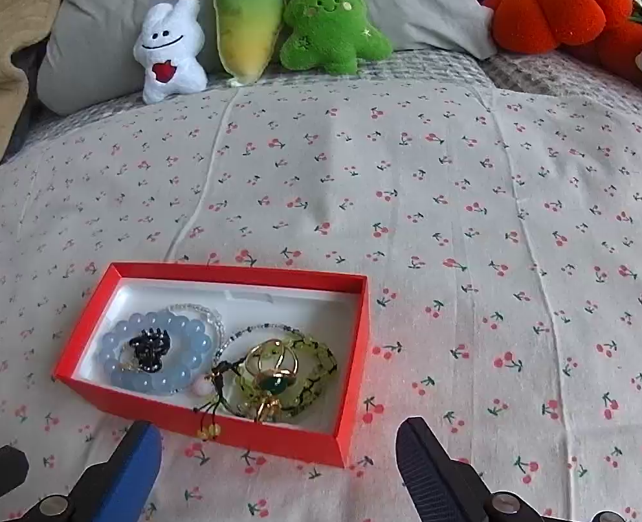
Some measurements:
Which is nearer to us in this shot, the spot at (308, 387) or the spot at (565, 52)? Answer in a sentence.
Out of the spot at (308, 387) and the spot at (565, 52), closest to the camera is the spot at (308, 387).
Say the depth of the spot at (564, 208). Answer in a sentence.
The distance from the camera to the spot at (564, 208) is 0.319m.
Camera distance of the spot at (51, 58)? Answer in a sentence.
The estimated depth of the spot at (51, 58) from the camera is 0.613m.
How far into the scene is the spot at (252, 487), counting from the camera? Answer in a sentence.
The spot at (252, 487) has a depth from the camera of 0.191m.
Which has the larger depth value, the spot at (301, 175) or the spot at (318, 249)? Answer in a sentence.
Between the spot at (301, 175) and the spot at (318, 249), the more distant from the lens is the spot at (301, 175).
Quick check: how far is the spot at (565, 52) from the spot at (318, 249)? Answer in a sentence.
The distance separating the spot at (565, 52) and the spot at (318, 249) is roughly 0.688m.
